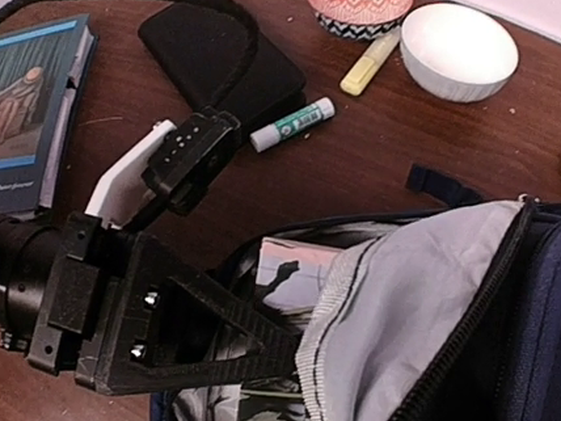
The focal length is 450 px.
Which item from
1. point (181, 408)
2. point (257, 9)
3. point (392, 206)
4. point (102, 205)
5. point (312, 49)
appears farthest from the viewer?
point (257, 9)

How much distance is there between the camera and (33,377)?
34.3 cm

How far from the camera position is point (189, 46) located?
0.454 meters

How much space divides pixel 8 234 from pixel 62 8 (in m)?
0.530

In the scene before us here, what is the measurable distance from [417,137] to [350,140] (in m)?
0.067

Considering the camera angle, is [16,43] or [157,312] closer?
[157,312]

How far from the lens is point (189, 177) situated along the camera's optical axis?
21.3 cm

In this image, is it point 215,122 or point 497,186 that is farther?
point 497,186

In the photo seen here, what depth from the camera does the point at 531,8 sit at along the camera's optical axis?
481mm

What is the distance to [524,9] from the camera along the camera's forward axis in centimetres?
48.8

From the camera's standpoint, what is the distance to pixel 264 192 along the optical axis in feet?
1.328

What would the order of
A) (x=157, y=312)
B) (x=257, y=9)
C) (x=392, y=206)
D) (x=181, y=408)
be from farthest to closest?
(x=257, y=9) > (x=392, y=206) > (x=181, y=408) > (x=157, y=312)

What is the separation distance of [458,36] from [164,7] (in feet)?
1.227

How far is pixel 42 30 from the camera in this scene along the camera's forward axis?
49.1cm

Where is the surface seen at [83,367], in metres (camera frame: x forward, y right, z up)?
(0.154, -0.078, -0.059)

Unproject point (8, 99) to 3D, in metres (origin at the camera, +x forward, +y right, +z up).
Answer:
(0.444, -0.319, 0.130)

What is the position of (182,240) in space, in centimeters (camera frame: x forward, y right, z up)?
(39.0, -8.7, -2.6)

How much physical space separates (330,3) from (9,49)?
412 mm

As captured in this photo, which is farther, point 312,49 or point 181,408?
point 312,49

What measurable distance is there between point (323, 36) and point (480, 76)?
0.623 ft

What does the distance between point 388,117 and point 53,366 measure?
0.377 m

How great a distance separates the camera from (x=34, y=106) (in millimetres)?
435

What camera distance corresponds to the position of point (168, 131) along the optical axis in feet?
0.704
